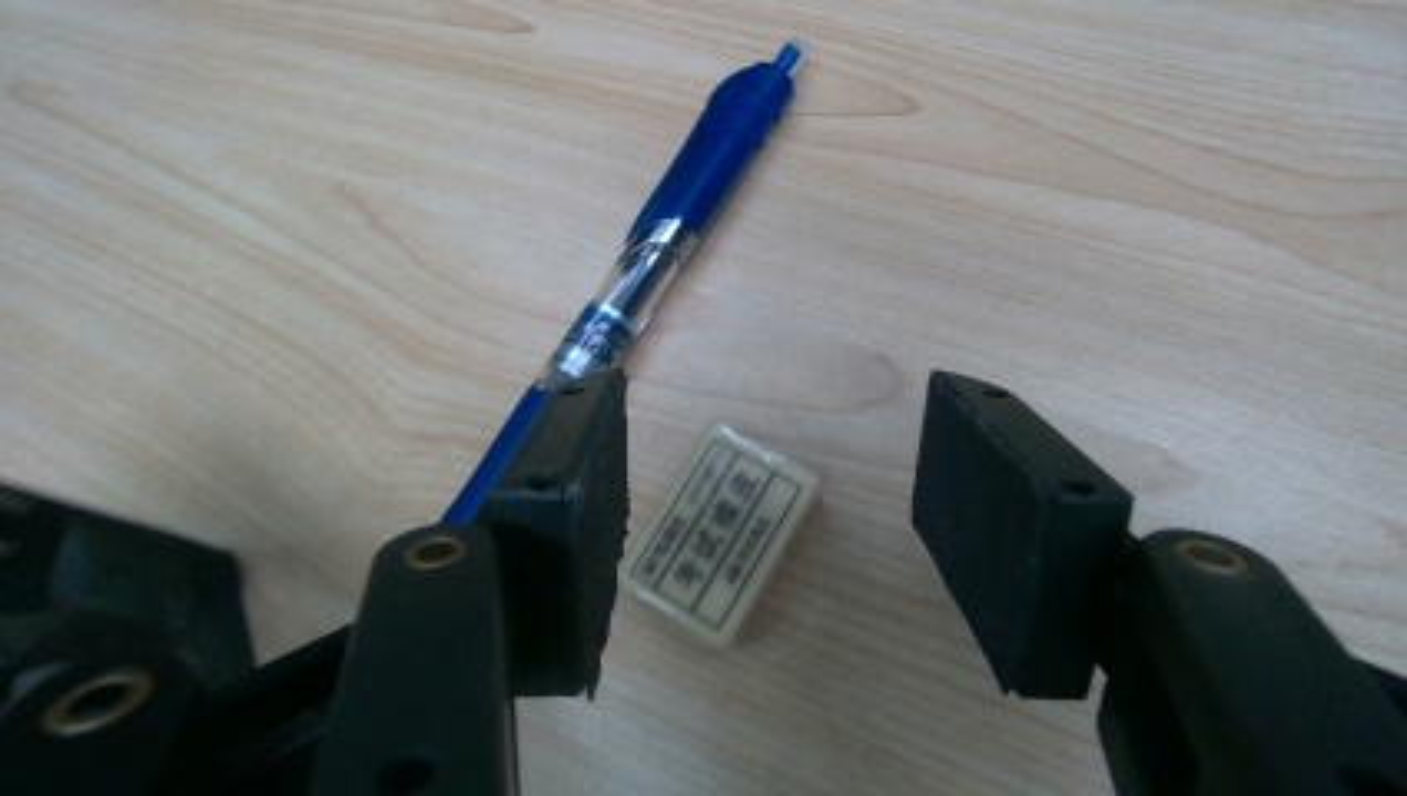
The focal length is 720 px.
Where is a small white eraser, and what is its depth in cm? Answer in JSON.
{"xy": [725, 532], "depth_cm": 11.9}
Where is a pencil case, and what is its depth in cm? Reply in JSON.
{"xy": [101, 565], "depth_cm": 9.2}
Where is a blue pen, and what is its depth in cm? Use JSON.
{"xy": [665, 266], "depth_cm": 14.6}
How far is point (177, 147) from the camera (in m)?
0.186
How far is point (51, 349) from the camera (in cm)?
16.9
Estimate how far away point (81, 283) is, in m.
0.175
